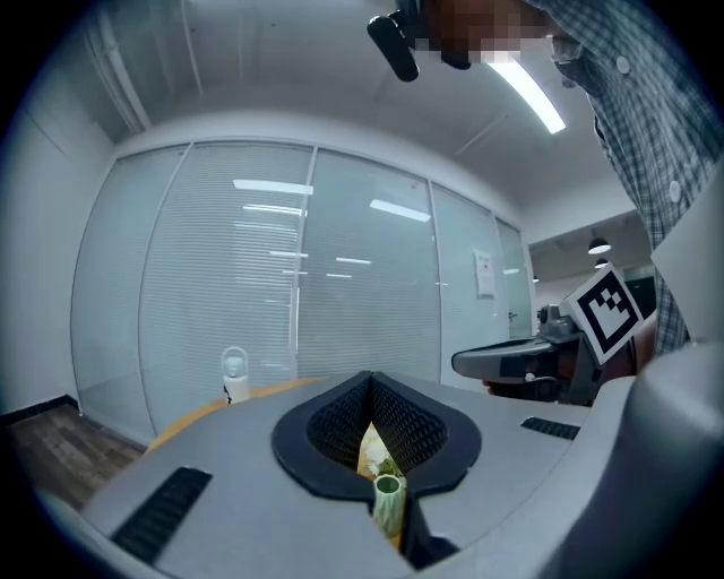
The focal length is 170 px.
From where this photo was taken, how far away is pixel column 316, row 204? 1.040 metres
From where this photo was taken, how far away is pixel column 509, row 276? 1.771 metres
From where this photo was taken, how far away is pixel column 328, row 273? 1.014 metres
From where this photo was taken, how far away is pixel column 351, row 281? 1.057 metres
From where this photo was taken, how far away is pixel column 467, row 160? 1.763 metres
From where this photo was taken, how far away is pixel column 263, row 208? 0.914 metres
